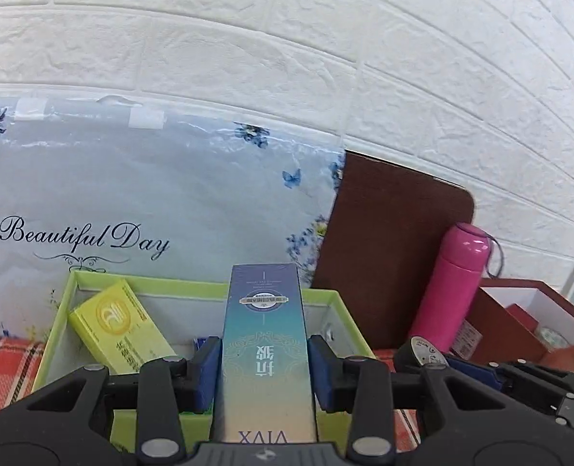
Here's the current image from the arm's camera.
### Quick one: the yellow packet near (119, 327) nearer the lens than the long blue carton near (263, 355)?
no

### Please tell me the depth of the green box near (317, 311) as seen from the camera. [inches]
15.6 inches.

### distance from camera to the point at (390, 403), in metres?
About 0.074 metres.

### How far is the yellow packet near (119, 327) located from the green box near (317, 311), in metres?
Looks like 0.214 metres.

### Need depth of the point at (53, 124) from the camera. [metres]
Around 0.247 metres.

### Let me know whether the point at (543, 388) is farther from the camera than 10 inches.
no

